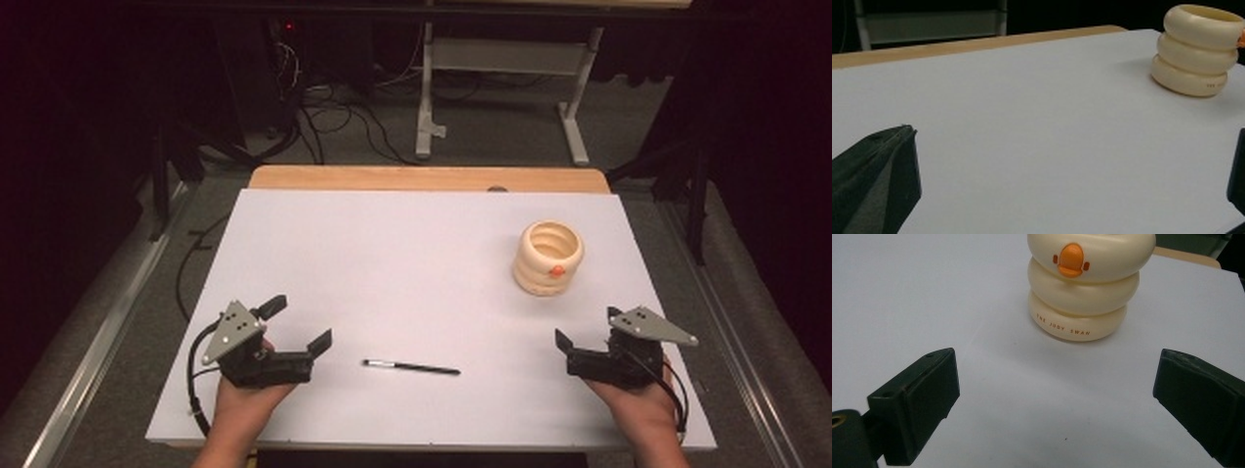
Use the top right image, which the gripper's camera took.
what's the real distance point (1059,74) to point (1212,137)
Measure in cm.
~20.4 centimetres.

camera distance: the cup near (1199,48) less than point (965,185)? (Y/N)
N.

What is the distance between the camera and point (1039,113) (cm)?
~34.1 centimetres.

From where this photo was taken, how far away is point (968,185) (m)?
~0.240 metres.

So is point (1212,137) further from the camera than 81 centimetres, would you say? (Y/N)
N.

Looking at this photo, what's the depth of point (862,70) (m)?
~0.382 metres.

